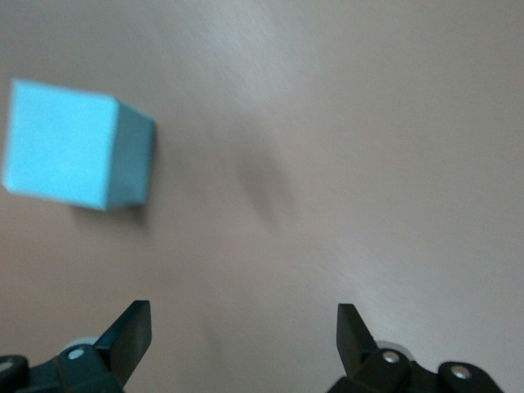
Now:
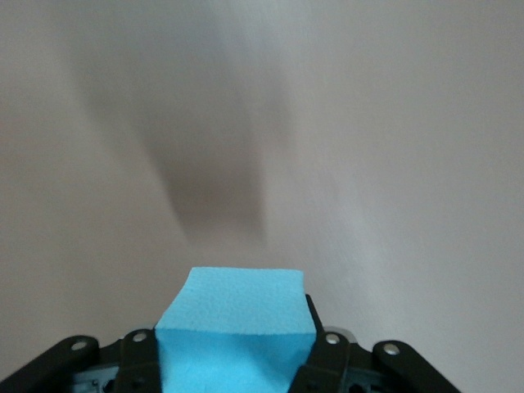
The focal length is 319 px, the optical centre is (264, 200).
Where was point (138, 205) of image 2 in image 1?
[212, 292]
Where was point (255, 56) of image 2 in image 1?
[312, 135]
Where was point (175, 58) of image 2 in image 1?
[238, 148]
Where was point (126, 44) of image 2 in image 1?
[192, 142]
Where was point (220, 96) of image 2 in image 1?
[284, 175]
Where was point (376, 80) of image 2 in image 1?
[426, 139]
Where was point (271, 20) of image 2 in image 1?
[322, 103]
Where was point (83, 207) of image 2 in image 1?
[156, 304]
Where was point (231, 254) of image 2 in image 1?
[311, 329]
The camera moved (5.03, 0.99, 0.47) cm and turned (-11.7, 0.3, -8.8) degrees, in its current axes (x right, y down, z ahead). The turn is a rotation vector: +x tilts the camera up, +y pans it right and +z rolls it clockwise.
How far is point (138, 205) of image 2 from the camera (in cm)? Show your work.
Match in image 1: (212, 292)
Lens distortion: small
Corrected for the turn = (212, 292) rotated by (11.7, -0.3, 8.8) degrees = (204, 216)
Disparity in x = 204 − 138 = 66 px
Pixels from centre = 204 − 264 = -60 px
Depth = (focal length × move right − pixels from centre × move ahead) / disparity = (319 × 5.03 − (-60) × 0.47) / 66 = (1604.57 − (-28.2)) / 66 = 1632.77 / 66 = 24.7 cm
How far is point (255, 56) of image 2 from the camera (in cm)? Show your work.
Match in image 1: (312, 135)
Lens distortion: small
Corrected for the turn = (312, 135) rotated by (11.7, -0.3, 8.8) degrees = (328, 72)
Disparity in x = 328 − 255 = 73 px
Pixels from centre = 328 − 264 = 64 px
Depth = (focal length × move right − pixels from centre × move ahead) / disparity = (319 × 5.03 − 64 × 0.47) / 73 = (1604.57 − 30.08) / 73 = 1574.49 / 73 = 21.6 cm
